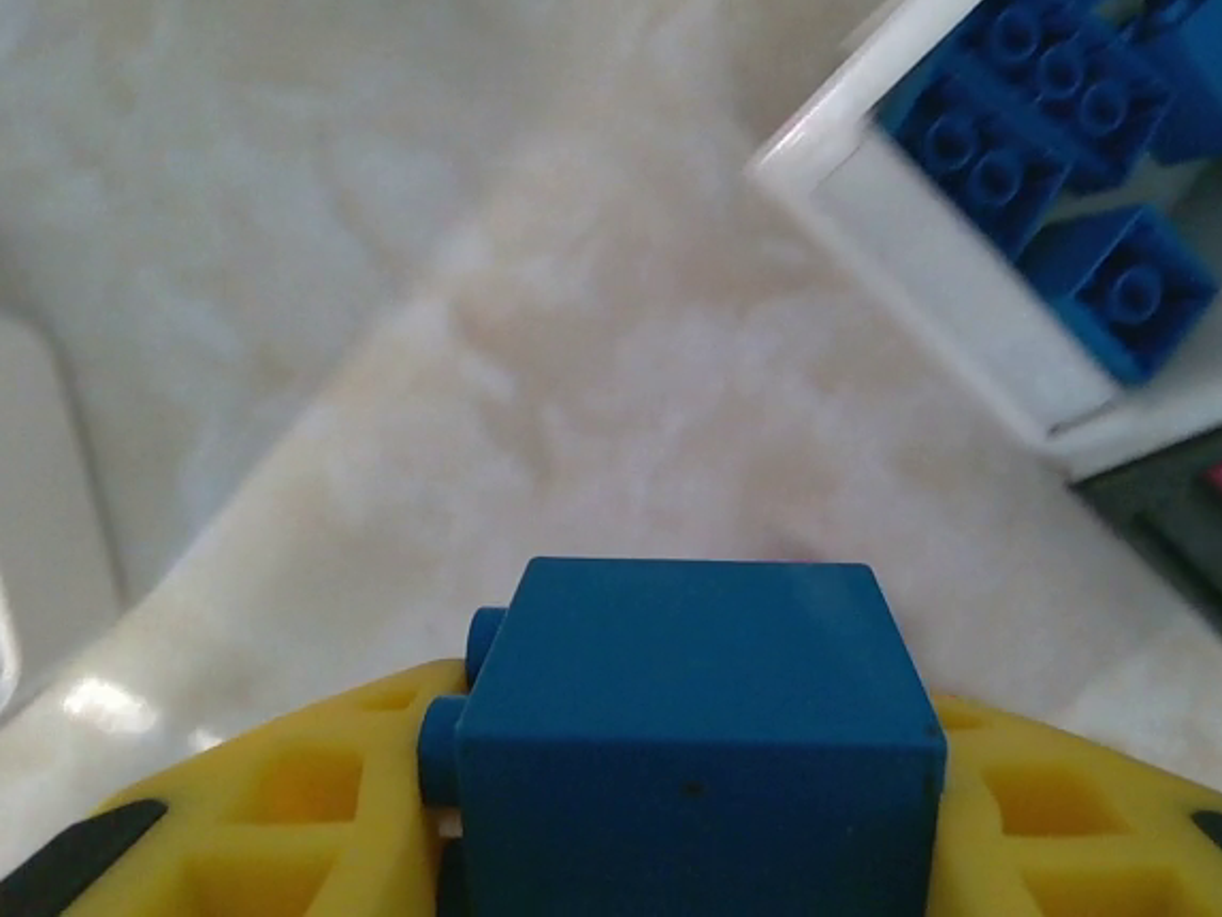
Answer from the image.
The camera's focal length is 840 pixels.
- If the arm picks up objects in order from the left of the image to the right, which does it grab first, the blue lego at [694, 736] or the blue brick at [1116, 271]?
- The blue lego.
- To slide the blue brick at [1116, 271] toward the blue lego at [694, 736], which way should I push it, right or left, from the camera's view?
- Left.
- Which direction should the blue brick at [1116, 271] be pushed, toward the camera or away from the camera, so it ends up the same distance from the lens as the blue lego at [694, 736]?
- Toward the camera.
- If they were exactly equal in size, which would fill more of the frame: the blue brick at [1116, 271] or the blue lego at [694, 736]?
- The blue lego.
